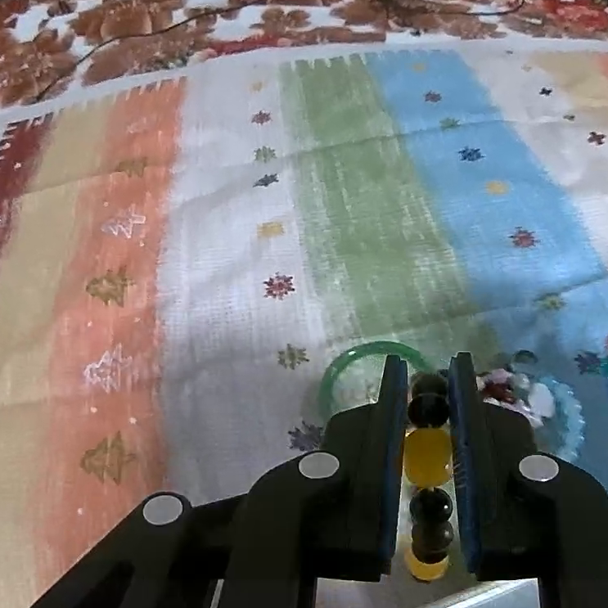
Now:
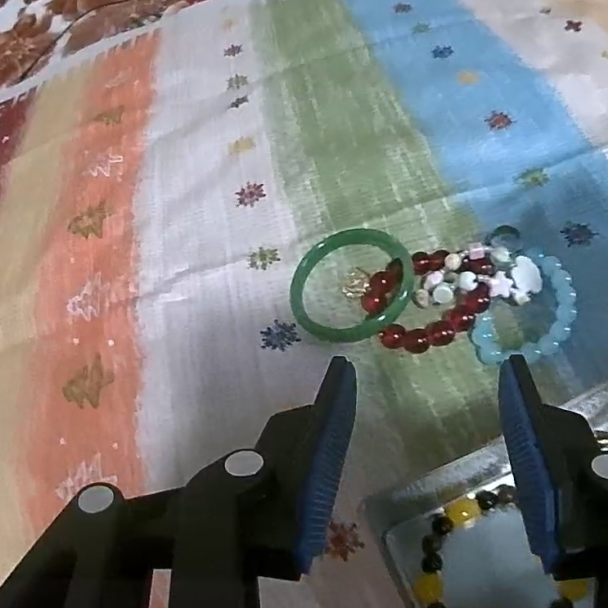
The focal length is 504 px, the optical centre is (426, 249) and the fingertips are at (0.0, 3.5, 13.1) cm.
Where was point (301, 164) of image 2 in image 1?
[331, 260]
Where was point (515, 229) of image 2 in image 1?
[533, 354]
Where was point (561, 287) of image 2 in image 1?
[571, 414]
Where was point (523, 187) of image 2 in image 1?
[541, 311]
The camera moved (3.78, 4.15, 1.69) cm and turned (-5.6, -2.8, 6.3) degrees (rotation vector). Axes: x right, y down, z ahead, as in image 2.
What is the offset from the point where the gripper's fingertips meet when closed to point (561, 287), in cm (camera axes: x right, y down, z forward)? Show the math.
In image 1: (571, 414)
Lens distortion: too large to triangulate
Depth by eye ≈ 28.2 cm
Right of the camera ≈ 7.8 cm
Down from the camera ≈ 2.2 cm
Offset = (right, down, depth) − fingertips = (7.8, 2.2, 28.2) − (0.0, 3.5, 13.1) = (7.8, -1.3, 15.1) cm
Would the fingertips close on that exact spot? no
